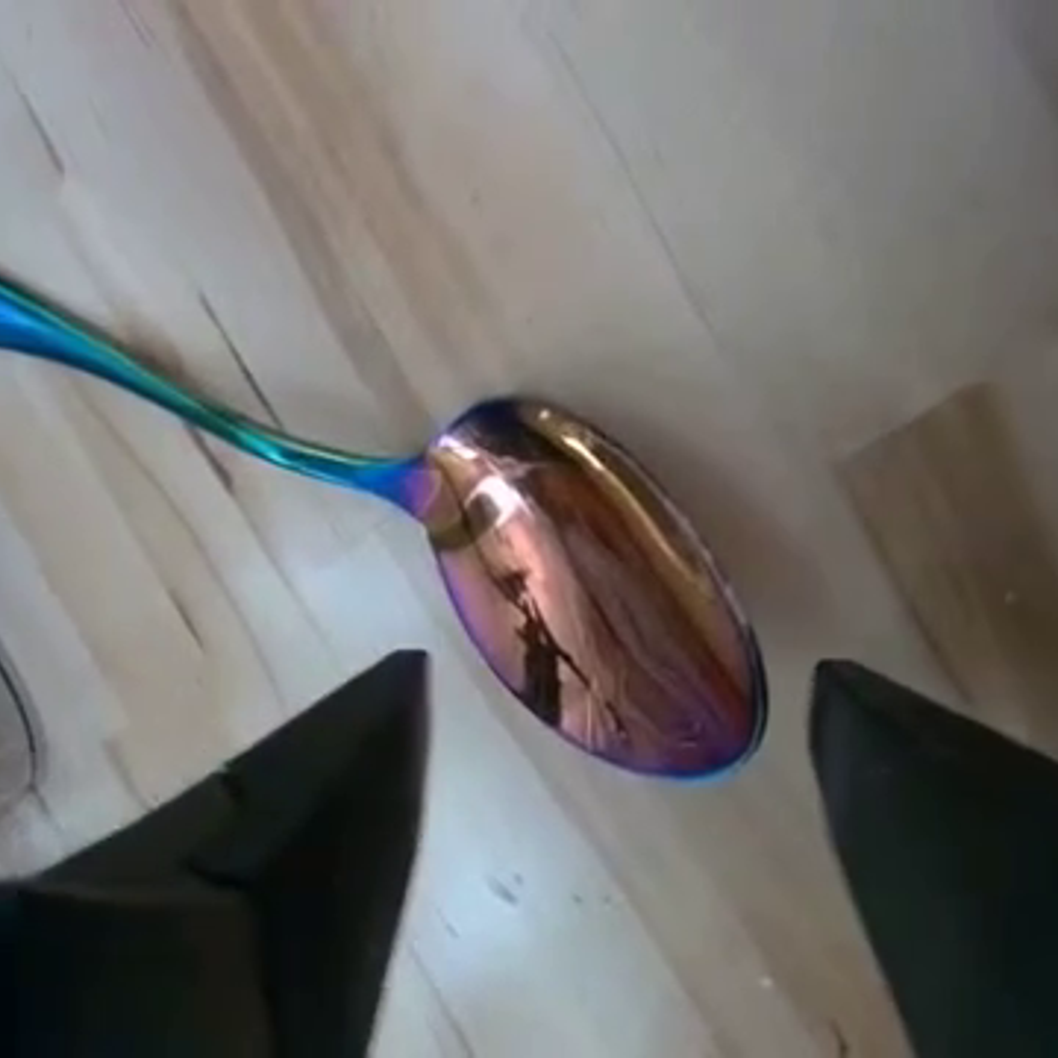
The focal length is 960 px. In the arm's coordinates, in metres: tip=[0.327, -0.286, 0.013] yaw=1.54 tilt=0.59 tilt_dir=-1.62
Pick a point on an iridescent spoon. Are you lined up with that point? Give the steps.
Iridescent spoon: at (595, 624)
Where the gripper would land: (628, 694)
Offset right in the picture ~ -0.005 m
Offset up in the picture ~ 0.007 m
Picture right, in the arm's axes = (cos(yaw), sin(yaw)) = (cos(1.54), sin(1.54)) = (0.031, 1.000)
Picture up, in the arm's axes = (-sin(yaw), cos(yaw)) = (-1.000, 0.031)
Move = offset right * picture right + offset up * picture up = -0.005 * (0.031, 1.000) + 0.007 * (-1.000, 0.031) = (-0.007, -0.005) m
Goal = tip + move = (0.327, -0.286) + (-0.007, -0.005) = (0.320, -0.291) m
Distance to move = sqrt((-0.007)**2 + (-0.005)**2) = 0.009 m
Lined up (within 0.02 m)? 0.009 < 0.02, so yes
